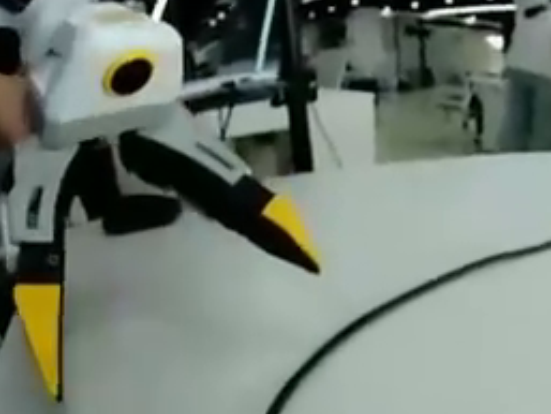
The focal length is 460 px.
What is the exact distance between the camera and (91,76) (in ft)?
0.649

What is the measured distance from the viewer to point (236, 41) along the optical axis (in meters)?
0.725

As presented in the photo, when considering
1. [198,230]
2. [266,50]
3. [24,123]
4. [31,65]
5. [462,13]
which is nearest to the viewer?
[31,65]

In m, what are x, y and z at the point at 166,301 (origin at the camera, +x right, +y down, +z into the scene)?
(-0.084, 0.070, 0.336)

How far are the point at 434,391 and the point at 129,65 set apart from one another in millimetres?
223

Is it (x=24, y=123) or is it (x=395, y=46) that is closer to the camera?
(x=24, y=123)

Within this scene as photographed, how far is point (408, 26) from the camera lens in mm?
5713

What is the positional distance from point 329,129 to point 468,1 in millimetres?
4869

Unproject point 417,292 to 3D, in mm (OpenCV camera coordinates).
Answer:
(100, 57, 305)

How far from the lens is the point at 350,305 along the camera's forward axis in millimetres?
301

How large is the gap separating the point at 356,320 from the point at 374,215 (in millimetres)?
210

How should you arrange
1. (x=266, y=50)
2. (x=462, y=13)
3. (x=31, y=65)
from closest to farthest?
(x=31, y=65), (x=266, y=50), (x=462, y=13)

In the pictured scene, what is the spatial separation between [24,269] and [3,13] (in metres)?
4.804

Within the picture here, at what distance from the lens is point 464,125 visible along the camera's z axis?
446.7cm

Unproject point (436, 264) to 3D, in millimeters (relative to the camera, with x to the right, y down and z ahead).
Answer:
(129, 42, 348)

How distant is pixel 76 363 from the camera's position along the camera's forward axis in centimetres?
26.7

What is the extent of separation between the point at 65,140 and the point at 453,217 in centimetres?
37.6

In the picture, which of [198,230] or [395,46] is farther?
[395,46]

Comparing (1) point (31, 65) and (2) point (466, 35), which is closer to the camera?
(1) point (31, 65)

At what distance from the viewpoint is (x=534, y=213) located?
45.4 cm

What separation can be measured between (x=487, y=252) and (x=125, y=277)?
1.052 ft

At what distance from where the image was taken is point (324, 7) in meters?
5.736

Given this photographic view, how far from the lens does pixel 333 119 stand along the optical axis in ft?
6.553
